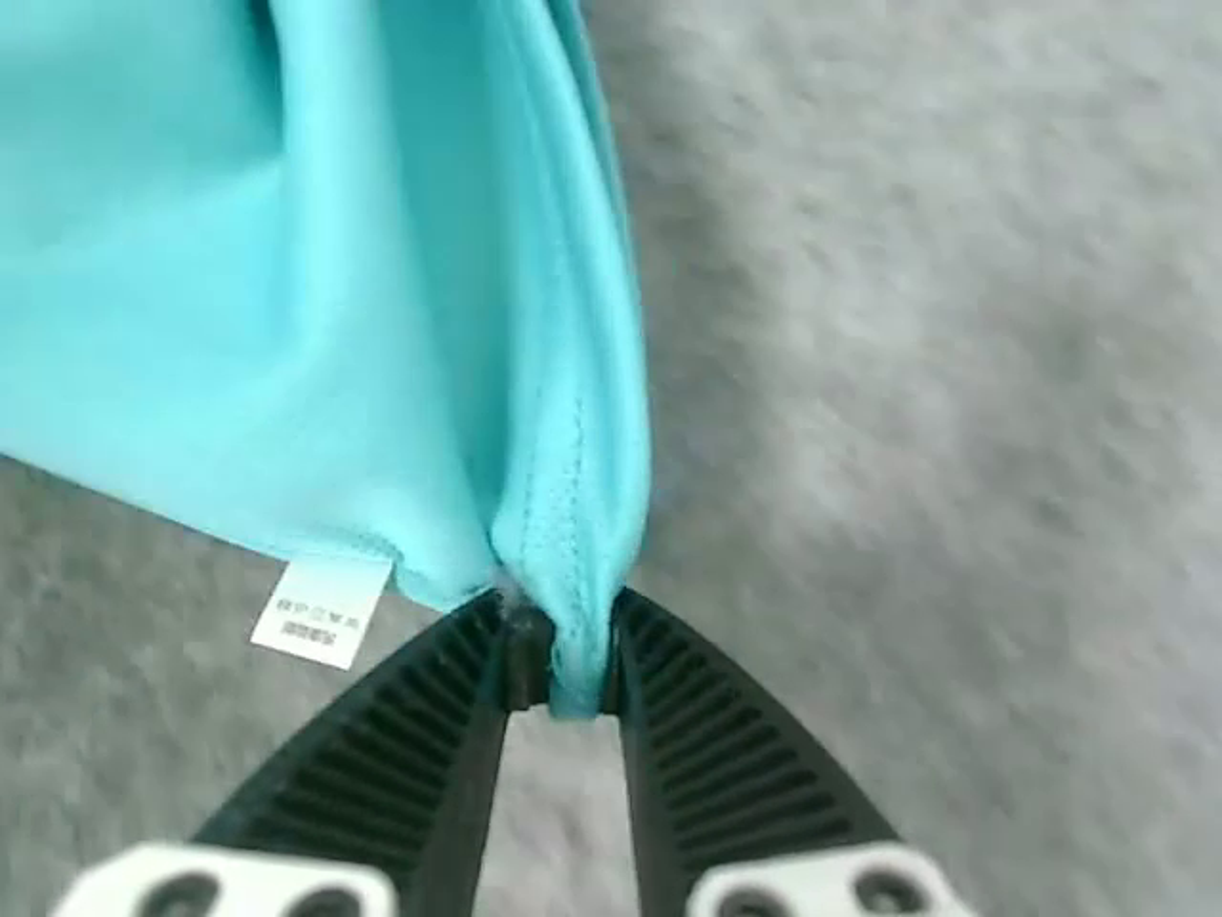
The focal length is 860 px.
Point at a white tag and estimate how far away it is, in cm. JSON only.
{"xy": [321, 616], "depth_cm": 15.5}
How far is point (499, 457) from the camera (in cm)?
14.5
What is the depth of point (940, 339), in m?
0.16
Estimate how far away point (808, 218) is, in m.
0.15
